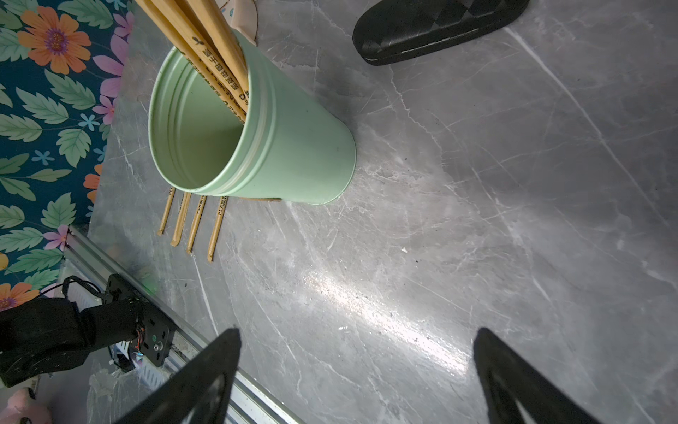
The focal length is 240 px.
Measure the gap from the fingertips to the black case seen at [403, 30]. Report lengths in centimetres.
Approximately 25.2 centimetres.
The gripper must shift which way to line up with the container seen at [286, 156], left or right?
Left, no doubt.
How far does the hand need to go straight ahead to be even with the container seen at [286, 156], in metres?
The container seen at [286, 156]: 0.104 metres.
